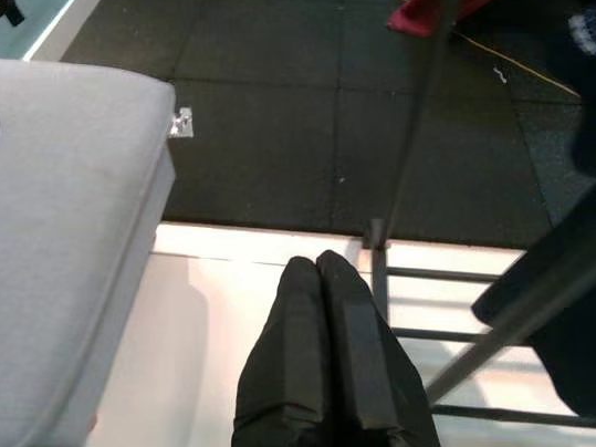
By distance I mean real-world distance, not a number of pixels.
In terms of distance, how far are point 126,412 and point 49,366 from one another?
334 millimetres

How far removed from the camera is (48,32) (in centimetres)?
116.2

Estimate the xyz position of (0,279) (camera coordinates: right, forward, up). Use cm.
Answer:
(-29.3, 43.5, -5.5)

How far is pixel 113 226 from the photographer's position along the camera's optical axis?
50.7 centimetres

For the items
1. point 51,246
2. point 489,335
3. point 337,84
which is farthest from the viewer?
point 337,84

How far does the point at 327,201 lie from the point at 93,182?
0.527 metres

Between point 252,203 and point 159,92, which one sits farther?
point 252,203

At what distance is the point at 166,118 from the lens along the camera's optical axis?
64.1 cm

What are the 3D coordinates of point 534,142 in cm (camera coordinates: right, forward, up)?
(55.7, 107.8, 19.2)

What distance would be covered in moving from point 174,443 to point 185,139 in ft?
2.099

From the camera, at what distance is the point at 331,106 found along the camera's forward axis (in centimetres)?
112.2

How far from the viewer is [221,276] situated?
33.37 inches

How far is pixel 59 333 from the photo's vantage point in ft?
1.397

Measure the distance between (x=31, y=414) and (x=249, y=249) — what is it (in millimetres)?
525

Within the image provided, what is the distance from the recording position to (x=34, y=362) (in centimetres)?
40.4

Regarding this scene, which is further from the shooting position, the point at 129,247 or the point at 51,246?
the point at 129,247

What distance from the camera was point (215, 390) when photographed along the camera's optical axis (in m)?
0.727

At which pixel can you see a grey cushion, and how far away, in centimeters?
(27, 231), 46.8 centimeters
